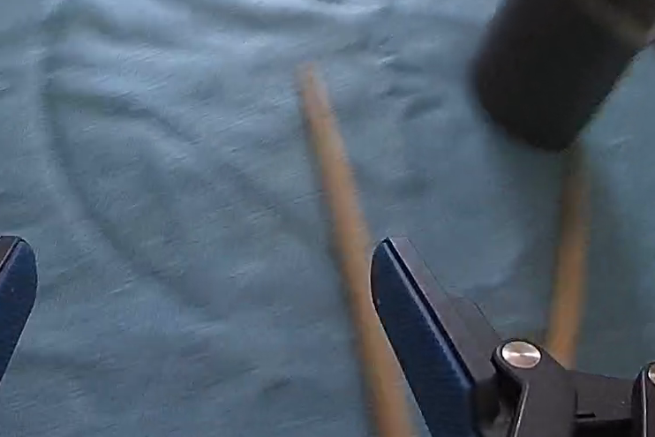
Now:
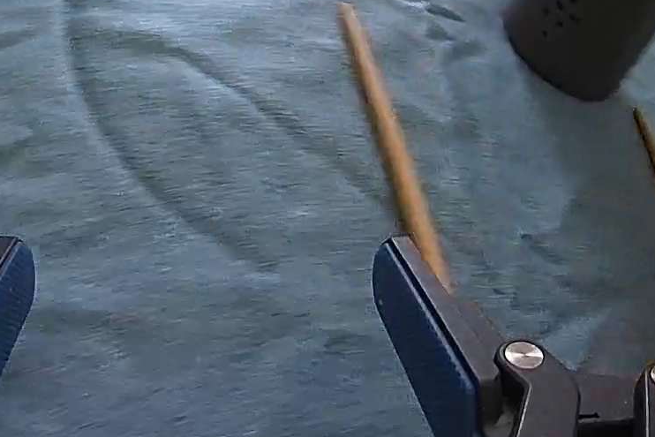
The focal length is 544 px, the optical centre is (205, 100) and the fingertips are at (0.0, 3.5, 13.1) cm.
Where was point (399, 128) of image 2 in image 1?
[351, 187]
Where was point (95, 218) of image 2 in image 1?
[61, 269]
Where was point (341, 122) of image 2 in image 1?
[294, 181]
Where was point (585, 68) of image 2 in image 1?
[542, 121]
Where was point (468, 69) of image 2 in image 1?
[425, 125]
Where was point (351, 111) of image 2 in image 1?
[305, 170]
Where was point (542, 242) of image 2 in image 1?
[488, 294]
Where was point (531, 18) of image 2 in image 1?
[490, 74]
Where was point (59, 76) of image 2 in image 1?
[34, 134]
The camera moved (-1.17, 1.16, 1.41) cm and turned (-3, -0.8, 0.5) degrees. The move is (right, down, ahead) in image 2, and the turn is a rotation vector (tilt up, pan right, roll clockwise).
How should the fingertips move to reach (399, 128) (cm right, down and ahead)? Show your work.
In image 1: (351, 187)
Lens distortion: too large to triangulate
Depth by eye: about 18.8 cm
Right of the camera: about 7.0 cm
Down from the camera: about 1.0 cm
From the fingertips = (right, down, depth) - fingertips = (7.0, 1.0, 18.8) - (0.0, 3.5, 13.1) = (7.0, -2.5, 5.7) cm
Would closing now pinch that exact spot? no
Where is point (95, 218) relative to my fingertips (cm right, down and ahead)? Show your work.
In image 1: (61, 269)
Lens distortion: too large to triangulate
Depth by eye: about 14.9 cm
Right of the camera = (x - centre x) * depth / focal length = (95 - 205) * 14.9 / 544 = -3.0 cm
Down from the camera = (y - centre y) * depth / focal length = (218 - 100) * 14.9 / 544 = 3.2 cm
From the fingertips = (right, down, depth) - fingertips = (-3.0, 3.2, 14.9) - (0.0, 3.5, 13.1) = (-3.0, -0.3, 1.8) cm
Would closing now pinch that exact spot? no
